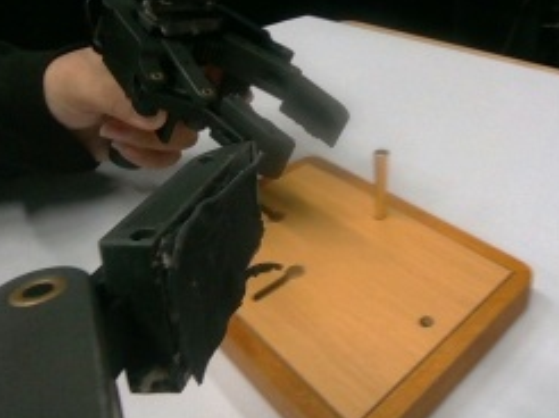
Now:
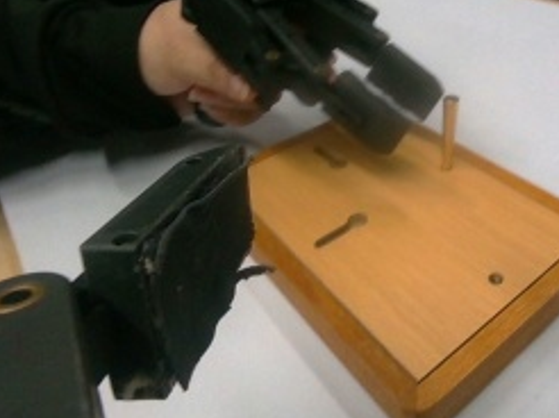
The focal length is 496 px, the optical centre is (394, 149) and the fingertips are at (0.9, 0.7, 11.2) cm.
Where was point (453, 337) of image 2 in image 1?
[386, 381]
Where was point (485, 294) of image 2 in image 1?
[416, 337]
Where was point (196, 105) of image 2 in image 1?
[109, 144]
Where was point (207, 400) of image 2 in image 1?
out of view
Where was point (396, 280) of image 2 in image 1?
[332, 329]
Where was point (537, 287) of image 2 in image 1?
[464, 327]
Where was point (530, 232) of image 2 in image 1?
[457, 275]
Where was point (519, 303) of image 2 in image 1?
[448, 343]
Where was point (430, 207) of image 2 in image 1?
[364, 256]
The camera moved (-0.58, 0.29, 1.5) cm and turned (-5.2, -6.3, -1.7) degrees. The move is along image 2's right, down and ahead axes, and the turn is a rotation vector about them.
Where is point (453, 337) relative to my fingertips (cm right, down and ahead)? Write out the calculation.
In image 1: (386, 381)
Lens distortion: small
Without the rotation = (386, 381) rotated by (5.2, 6.3, 1.7) degrees = (434, 329)
Shift in x = 434 - 453 = -19 px
Pixels from centre = 434 - 394 = 40 px
Depth = (focal length * move right - pixels from centre * move ahead) / shift = (496 * (-0.58) - 40 * 1.5) / (-19) = (-287.68 - 60) / (-19) = -347.68 / (-19) = 18.3 cm
Right of the camera = (x - centre x) * depth / focal length = (453 - 394) * 18.3 / 496 = 2.2 cm
Down from the camera = (y - centre y) * depth / focal length = (337 - 149) * 18.3 / 496 = 6.9 cm
From the fingertips = (right, down, depth) - fingertips = (2.2, 6.9, 18.3) - (0.9, 0.7, 11.2) = (1.3, 6.2, 7.1) cm
Between the fingers? no
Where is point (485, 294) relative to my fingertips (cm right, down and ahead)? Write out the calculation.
In image 1: (416, 337)
Lens distortion: small
Without the rotation = (416, 337) rotated by (5.2, 6.3, 1.7) degrees = (465, 290)
Shift in x = 465 - 485 = -20 px
Pixels from centre = 465 - 394 = 71 px
Depth = (focal length * move right - pixels from centre * move ahead) / shift = (496 * (-0.58) - 71 * 1.5) / (-20) = (-287.68 - 106.5) / (-20) = -394.18 / (-20) = 19.7 cm
Right of the camera = (x - centre x) * depth / focal length = (485 - 394) * 19.7 / 496 = 3.6 cm
Down from the camera = (y - centre y) * depth / focal length = (294 - 149) * 19.7 / 496 = 5.8 cm
From the fingertips = (right, down, depth) - fingertips = (3.6, 5.8, 19.7) - (0.9, 0.7, 11.2) = (2.7, 5.1, 8.5) cm
Between the fingers? no
